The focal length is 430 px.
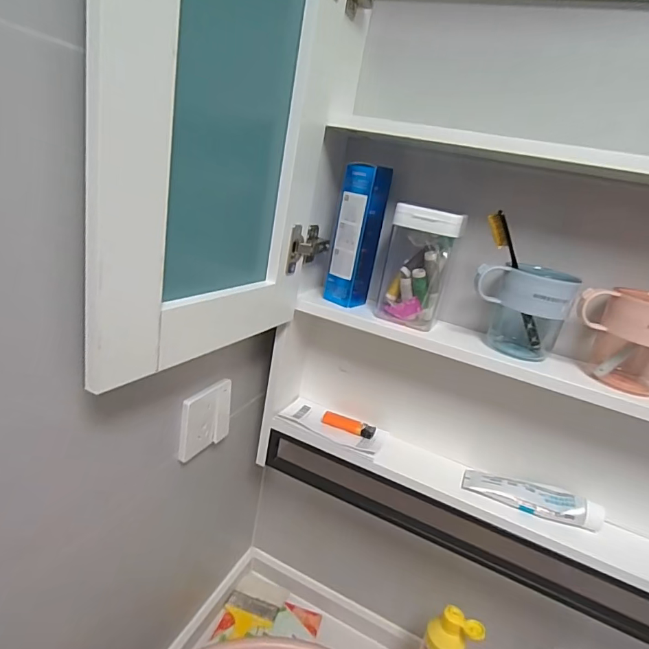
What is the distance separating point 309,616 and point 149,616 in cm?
30.4

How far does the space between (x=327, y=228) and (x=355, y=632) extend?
2.289 feet

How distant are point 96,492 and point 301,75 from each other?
48.1 cm

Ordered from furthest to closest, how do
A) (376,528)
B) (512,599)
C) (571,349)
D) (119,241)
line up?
1. (376,528)
2. (512,599)
3. (571,349)
4. (119,241)

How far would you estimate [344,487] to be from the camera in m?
0.703

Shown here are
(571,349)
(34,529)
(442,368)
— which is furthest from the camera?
(442,368)

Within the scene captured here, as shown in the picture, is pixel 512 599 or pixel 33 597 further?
pixel 512 599

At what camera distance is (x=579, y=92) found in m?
0.551

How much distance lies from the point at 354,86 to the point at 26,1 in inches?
15.94

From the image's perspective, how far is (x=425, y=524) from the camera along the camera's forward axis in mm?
676

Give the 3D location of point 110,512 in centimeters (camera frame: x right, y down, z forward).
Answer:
(-23.3, 20.5, 47.3)

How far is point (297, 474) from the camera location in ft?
2.305

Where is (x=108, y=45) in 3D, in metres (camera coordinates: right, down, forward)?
(-0.134, -0.173, 0.269)

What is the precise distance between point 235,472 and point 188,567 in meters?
0.155

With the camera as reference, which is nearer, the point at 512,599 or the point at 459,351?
the point at 459,351

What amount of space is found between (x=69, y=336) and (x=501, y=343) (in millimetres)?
473

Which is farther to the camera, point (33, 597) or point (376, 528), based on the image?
point (376, 528)

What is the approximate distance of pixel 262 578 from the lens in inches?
33.04

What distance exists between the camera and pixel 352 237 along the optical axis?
1.851 ft

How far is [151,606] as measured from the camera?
612mm

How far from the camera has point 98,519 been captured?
45.9cm

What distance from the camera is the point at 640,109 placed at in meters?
0.519

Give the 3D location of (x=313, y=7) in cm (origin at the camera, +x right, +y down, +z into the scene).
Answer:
(-1.1, -32.0, 43.7)
